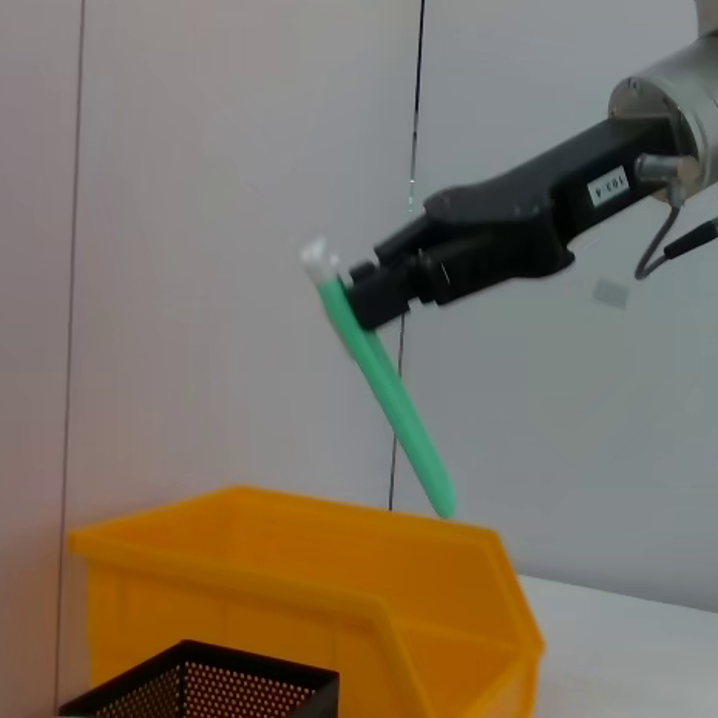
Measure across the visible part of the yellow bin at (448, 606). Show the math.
Actual size ≈ 24.0 cm
Opposite edges: (88, 574), (539, 636)
Apparent size = √((539 − 88)² + (636 − 574)²) = 455 px
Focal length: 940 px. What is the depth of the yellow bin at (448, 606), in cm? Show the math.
Distance = focal length × actual size / apparent size = 940 × 24.0 / 455 = 49.6 cm
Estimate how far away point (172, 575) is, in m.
0.458
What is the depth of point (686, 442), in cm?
81.4
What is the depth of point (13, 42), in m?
0.474
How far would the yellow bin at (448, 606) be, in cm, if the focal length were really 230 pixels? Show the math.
Distance = focal length × actual size / apparent size = 230 × 24.0 / 455 = 12.1 cm
